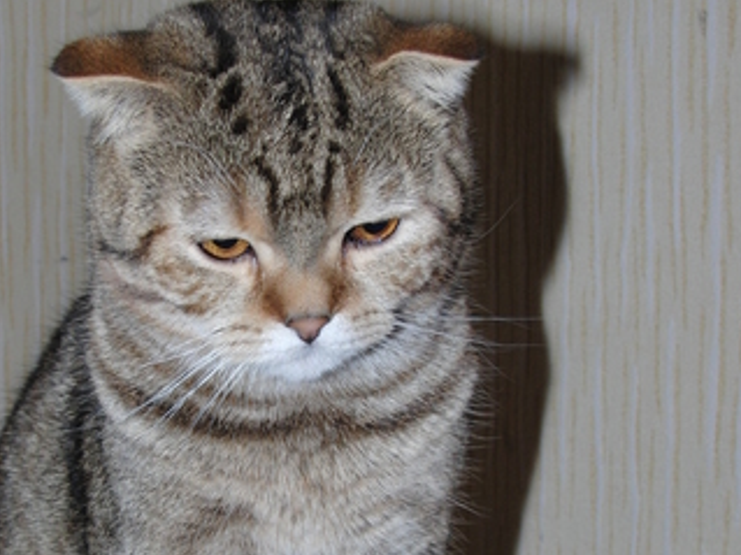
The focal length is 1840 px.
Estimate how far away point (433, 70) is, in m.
0.657
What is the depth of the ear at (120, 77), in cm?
67.0
